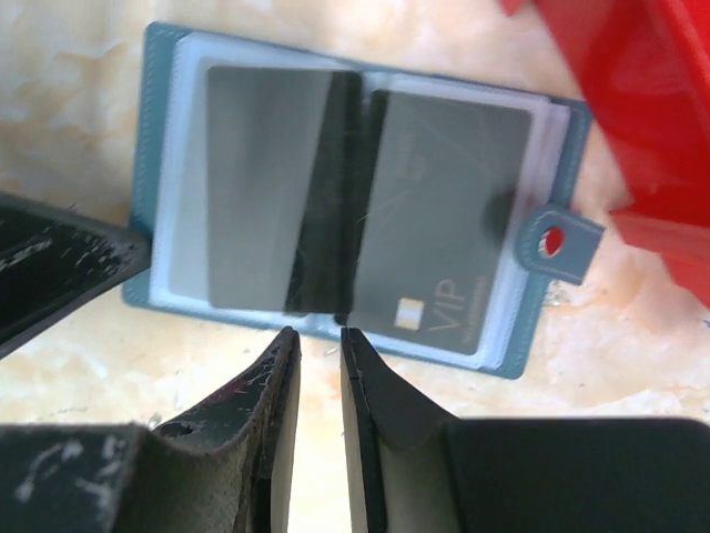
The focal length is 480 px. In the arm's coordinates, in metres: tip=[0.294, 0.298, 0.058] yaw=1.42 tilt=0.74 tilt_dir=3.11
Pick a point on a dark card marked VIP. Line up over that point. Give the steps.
Dark card marked VIP: pixel (440, 222)
Where the gripper would land: (331, 314)
Offset right in the picture ≈ 0.038 m
Offset up in the picture ≈ 0.035 m
Picture right, in the arm's axes = (cos(yaw), sin(yaw)) = (cos(1.42), sin(1.42)) = (0.150, 0.989)
Picture up, in the arm's axes = (-sin(yaw), cos(yaw)) = (-0.989, 0.150)
Move = offset right × picture right + offset up × picture up = 0.038 × (0.150, 0.989) + 0.035 × (-0.989, 0.150) = (-0.029, 0.043) m
New position = tip + move = (0.294, 0.298) + (-0.029, 0.043) = (0.265, 0.341) m
Distance to move = √((-0.029)² + 0.043²) = 0.052 m
Lined up to begin with (within 0.02 m)? 0.052 ≥ 0.02, so no
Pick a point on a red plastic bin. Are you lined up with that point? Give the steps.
Red plastic bin: pixel (707, 167)
Where the gripper would land: (331, 314)
Offset right in the picture ≈ 0.096 m
Offset up in the picture ≈ 0.051 m
Picture right, in the arm's axes = (cos(yaw), sin(yaw)) = (cos(1.42), sin(1.42)) = (0.150, 0.989)
Picture up, in the arm's axes = (-sin(yaw), cos(yaw)) = (-0.989, 0.150)
Move = offset right × picture right + offset up × picture up = 0.096 × (0.150, 0.989) + 0.051 × (-0.989, 0.150) = (-0.036, 0.103) m
New position = tip + move = (0.294, 0.298) + (-0.036, 0.103) = (0.258, 0.401) m
Distance to move = √((-0.036)² + 0.103²) = 0.109 m
Lined up (within 0.02 m)? 0.109 ≥ 0.02, so no
